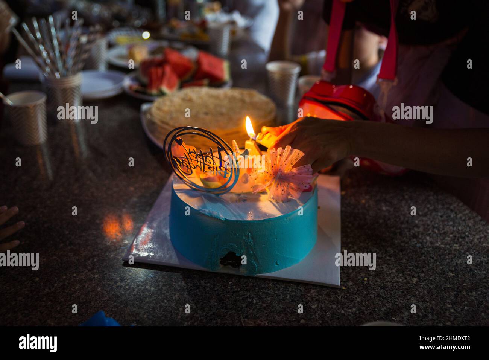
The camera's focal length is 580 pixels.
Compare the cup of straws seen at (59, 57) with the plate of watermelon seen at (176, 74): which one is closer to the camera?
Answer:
the cup of straws
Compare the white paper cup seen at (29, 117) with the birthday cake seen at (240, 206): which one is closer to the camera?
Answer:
the birthday cake
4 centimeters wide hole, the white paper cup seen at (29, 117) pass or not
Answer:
no
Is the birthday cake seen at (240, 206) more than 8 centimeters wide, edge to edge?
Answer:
yes
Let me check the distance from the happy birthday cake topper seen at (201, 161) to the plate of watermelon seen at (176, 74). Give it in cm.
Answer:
approx. 56.9 centimeters
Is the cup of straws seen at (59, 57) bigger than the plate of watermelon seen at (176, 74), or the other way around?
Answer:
the plate of watermelon
